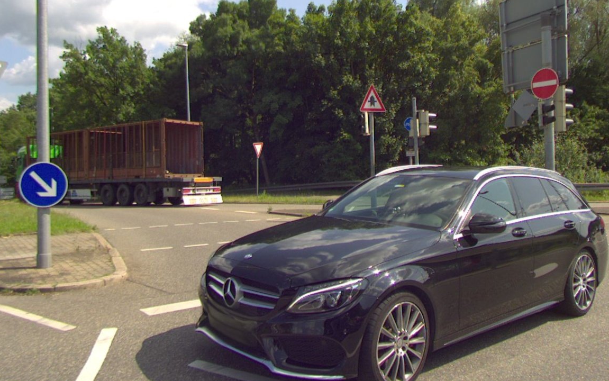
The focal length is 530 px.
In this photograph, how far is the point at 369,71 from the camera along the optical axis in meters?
30.0

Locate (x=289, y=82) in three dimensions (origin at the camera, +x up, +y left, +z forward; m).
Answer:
(6.13, 0.91, 30.71)

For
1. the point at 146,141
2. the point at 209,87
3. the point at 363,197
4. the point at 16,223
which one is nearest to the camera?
the point at 363,197

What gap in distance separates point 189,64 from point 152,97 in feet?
21.1

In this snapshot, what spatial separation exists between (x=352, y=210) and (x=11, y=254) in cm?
657

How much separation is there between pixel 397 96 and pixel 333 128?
6740 mm

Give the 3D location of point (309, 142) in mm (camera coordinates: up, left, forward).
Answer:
(2860, -319, 32146)

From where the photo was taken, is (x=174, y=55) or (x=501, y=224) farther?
(x=174, y=55)

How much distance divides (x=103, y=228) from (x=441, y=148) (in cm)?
2746

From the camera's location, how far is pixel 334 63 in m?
29.3

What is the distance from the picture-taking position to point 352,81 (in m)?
31.2

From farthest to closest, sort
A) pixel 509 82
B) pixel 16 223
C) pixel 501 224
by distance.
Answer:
pixel 509 82 > pixel 16 223 > pixel 501 224

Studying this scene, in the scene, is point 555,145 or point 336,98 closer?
point 336,98

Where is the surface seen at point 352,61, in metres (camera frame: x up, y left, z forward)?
(7.24, -2.80, 30.51)

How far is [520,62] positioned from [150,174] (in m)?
16.3

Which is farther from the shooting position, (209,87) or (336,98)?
(209,87)

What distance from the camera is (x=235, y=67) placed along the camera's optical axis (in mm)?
30870

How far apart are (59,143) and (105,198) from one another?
16.2ft

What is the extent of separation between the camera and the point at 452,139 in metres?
32.9

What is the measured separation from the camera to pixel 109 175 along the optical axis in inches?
1003

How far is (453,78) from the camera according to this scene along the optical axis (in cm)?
3169

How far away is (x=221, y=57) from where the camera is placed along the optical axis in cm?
3180

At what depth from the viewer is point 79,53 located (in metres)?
35.4
